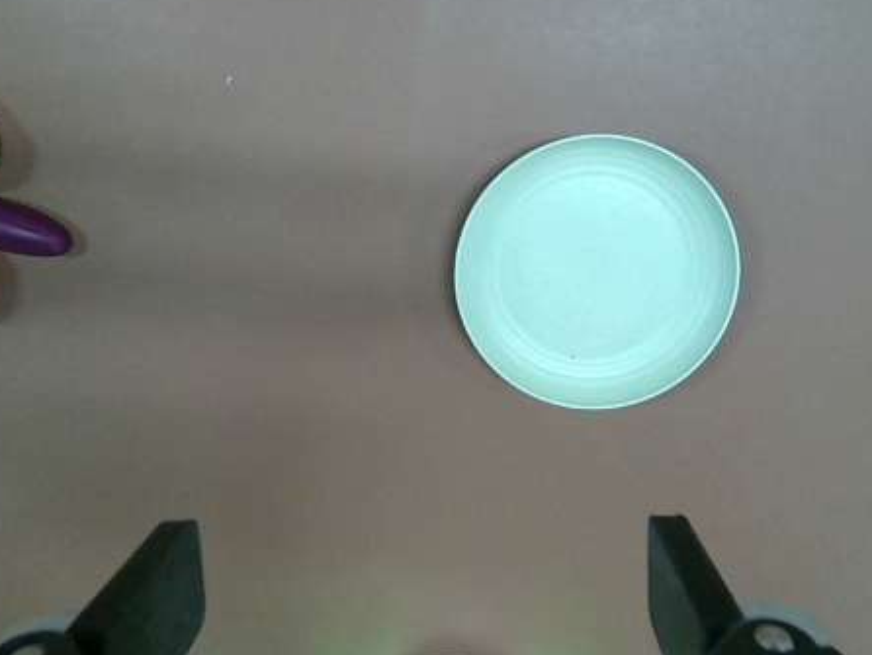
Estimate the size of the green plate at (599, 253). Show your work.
Real span ≈ 22.6 cm
Edge pixels: (456, 271), (738, 271)
Span in the image = 738 − 456 = 282 px
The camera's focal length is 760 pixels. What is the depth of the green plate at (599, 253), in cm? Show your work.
Distance = focal length × real span / span in the image = 760 × 22.6 / 282 = 60.9 cm
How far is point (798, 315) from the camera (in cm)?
62.8
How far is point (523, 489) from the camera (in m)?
0.674
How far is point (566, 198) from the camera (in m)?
0.609
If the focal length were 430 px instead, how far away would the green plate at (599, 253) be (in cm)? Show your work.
Distance = focal length × real span / span in the image = 430 × 22.6 / 282 = 34.5 cm
